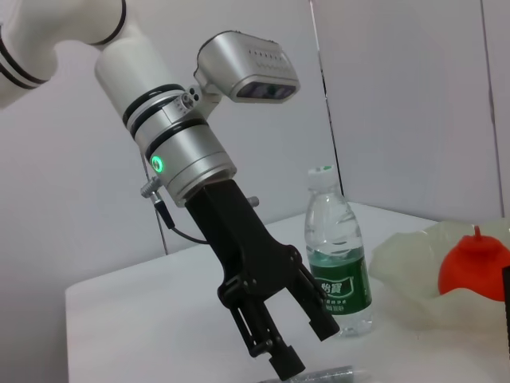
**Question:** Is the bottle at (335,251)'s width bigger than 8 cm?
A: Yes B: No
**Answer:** B

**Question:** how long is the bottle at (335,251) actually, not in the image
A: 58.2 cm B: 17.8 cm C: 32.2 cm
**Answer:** B

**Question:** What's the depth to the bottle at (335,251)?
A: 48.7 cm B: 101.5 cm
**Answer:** A

